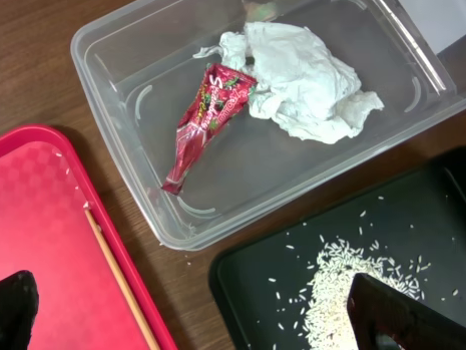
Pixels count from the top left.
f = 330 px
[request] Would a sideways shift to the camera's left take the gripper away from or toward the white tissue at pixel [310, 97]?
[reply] away from
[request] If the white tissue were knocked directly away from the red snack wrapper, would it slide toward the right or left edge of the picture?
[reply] right
